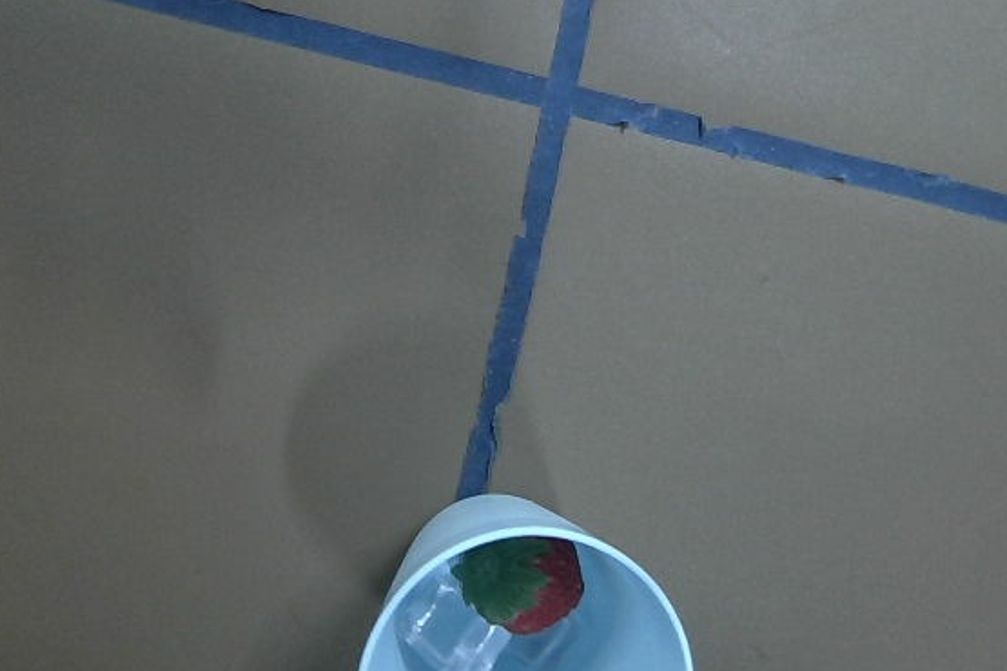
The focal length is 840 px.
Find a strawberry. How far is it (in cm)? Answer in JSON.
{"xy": [519, 581], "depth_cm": 24.2}
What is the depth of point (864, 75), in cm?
28.4
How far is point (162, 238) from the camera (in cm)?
25.9
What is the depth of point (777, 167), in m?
0.28
